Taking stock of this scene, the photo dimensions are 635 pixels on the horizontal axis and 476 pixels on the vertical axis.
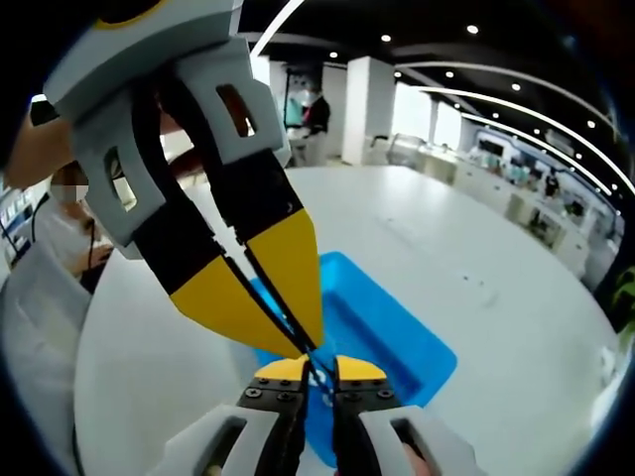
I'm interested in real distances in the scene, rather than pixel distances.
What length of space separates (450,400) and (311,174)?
2.433 ft

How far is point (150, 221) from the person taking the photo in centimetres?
5.3

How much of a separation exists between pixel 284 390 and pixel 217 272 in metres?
0.055

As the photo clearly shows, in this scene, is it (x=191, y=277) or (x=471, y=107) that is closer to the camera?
(x=191, y=277)

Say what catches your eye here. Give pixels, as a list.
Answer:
- tweezers (280, 310)

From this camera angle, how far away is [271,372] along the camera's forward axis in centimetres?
8.6

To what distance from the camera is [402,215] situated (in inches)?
18.55

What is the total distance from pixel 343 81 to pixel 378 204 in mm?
3792

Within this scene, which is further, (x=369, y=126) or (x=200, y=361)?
(x=369, y=126)

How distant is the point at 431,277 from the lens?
0.977ft

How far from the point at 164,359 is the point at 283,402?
0.197 m

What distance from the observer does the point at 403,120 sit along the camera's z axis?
3.268 m

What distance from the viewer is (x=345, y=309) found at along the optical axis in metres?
0.235

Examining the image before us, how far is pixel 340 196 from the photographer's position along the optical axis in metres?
0.545

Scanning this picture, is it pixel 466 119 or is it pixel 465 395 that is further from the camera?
pixel 466 119

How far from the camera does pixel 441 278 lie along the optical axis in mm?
297

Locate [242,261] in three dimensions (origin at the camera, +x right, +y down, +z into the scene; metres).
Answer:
(-0.122, 0.017, 0.306)

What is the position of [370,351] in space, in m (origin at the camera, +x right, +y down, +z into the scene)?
(0.051, 0.105, 0.194)
